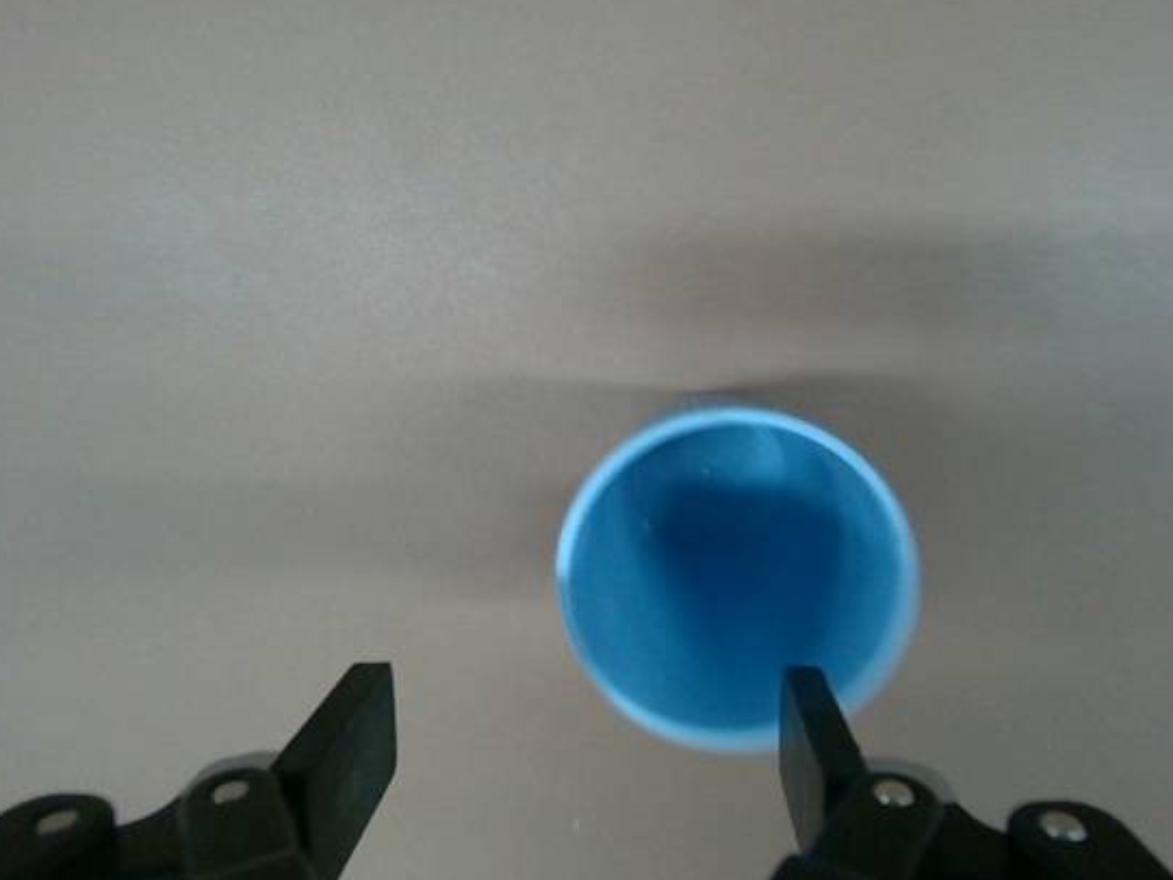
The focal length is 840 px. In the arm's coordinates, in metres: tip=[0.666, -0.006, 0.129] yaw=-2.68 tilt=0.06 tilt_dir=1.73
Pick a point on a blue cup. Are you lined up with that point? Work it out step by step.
Blue cup: pixel (733, 549)
Going straight down, the gripper lands at: (595, 664)
Offset right in the image: about 0.041 m
Offset up in the image: about 0.001 m
Image right, in the arm's axes = (cos(yaw), sin(yaw)) = (cos(-2.68), sin(-2.68)) = (-0.895, -0.445)
Image up, in the arm's axes = (-sin(yaw), cos(yaw)) = (0.445, -0.895)
Move = offset right * image right + offset up * image up = 0.041 * (-0.895, -0.445) + 0.001 * (0.445, -0.895) = (-0.036, -0.019) m
Target = tip + move = (0.666, -0.006) + (-0.036, -0.019) = (0.630, -0.025) m
Distance to move = sqrt((-0.036)^2 + (-0.019)^2) = 0.041 m
Lined up (within 0.02 m)? 0.041 >= 0.02, so no
